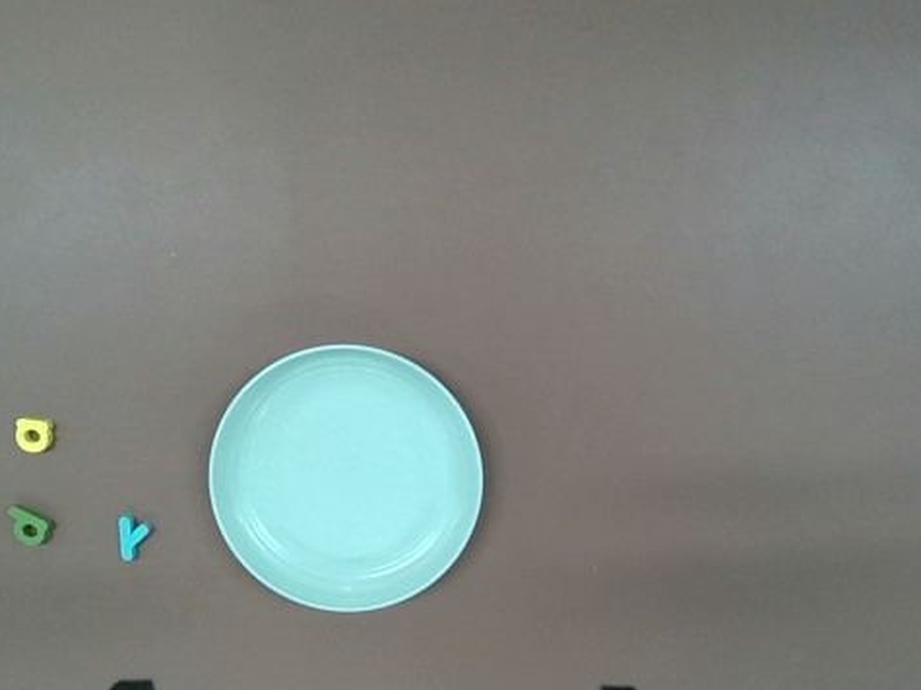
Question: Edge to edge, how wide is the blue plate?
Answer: 19.8 cm

